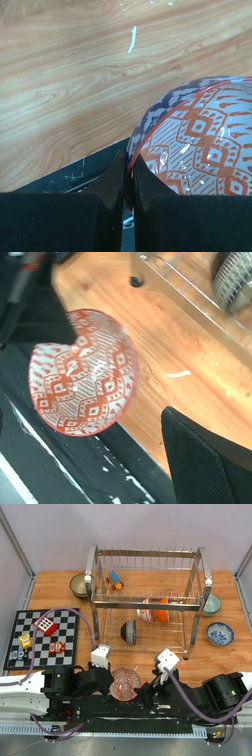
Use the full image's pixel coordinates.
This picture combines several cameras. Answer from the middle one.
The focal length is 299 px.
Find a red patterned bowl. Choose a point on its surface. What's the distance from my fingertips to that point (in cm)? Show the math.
Where the fingertips would meet: pixel (80, 412), depth ≈ 14.9 cm
Red patterned bowl: pixel (82, 372), depth ≈ 32.0 cm
Ahead = object depth − fingertip depth = 32.0 − 14.9 = 17.1 cm
Right of the fingertips ≈ -0.5 cm
Down from the fingertips ≈ -2.1 cm
Total distance = √(ahead² + right² + down²) = √(17.1² + (-0.5)² + (-2.1)²) = 17.2 cm
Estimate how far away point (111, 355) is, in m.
0.302
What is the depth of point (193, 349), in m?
0.434
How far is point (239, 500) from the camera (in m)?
0.071
